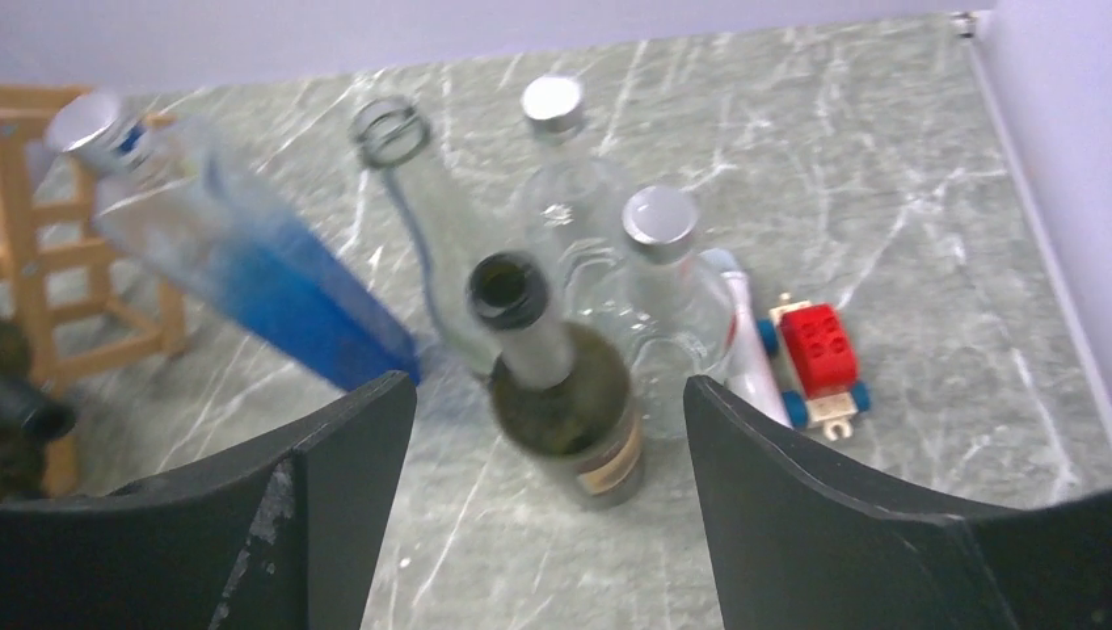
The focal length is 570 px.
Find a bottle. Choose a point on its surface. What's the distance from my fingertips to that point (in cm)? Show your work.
Where the fingertips would meet: pixel (544, 384), depth ≈ 14.9 cm
Bottle: pixel (561, 393), depth ≈ 25.7 cm
Forward = object depth - fingertip depth = 25.7 - 14.9 = 10.8 cm
Right of the fingertips ≈ 0.4 cm
Down from the fingertips ≈ 1.8 cm
Straight-line distance = √(forward² + right² + down²) = √(10.8² + 0.4² + 1.8²) = 11.0 cm
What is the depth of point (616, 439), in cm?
28.3
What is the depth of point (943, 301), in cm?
46.7
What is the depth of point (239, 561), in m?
0.074
